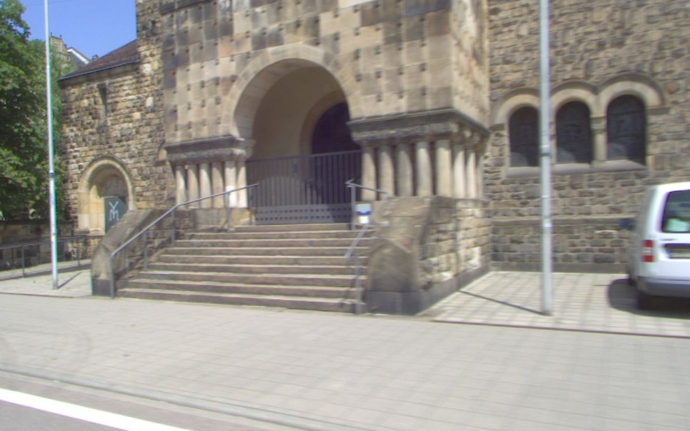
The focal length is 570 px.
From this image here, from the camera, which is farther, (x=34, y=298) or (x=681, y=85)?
(x=681, y=85)

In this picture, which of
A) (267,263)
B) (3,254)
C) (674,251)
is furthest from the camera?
(3,254)

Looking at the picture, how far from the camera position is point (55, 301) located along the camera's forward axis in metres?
11.3

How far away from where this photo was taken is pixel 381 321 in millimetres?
8566

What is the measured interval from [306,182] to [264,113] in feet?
7.66

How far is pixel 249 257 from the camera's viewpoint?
11.9 meters

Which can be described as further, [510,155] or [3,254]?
[3,254]

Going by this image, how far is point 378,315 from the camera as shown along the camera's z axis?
29.9ft

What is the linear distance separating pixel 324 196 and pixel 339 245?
180 inches

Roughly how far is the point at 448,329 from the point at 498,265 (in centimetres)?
685

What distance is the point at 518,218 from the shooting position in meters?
14.3

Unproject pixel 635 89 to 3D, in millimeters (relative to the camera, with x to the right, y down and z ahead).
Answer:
(6235, -2632, 13341)

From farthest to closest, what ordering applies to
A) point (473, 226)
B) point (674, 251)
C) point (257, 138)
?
point (257, 138) > point (473, 226) > point (674, 251)

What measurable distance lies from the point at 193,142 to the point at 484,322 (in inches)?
336

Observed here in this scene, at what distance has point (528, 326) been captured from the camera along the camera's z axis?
26.9 feet

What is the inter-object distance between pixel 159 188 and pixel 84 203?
3.87 meters

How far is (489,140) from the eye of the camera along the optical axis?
14.6m

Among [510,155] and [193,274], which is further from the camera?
[510,155]

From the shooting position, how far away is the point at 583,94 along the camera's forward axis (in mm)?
13745

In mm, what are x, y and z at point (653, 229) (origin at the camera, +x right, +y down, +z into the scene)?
(4274, 204, 8577)

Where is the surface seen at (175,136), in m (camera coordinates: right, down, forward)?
(-4.33, -1.95, 14.14)

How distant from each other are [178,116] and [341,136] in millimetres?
5107

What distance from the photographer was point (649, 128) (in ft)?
43.3
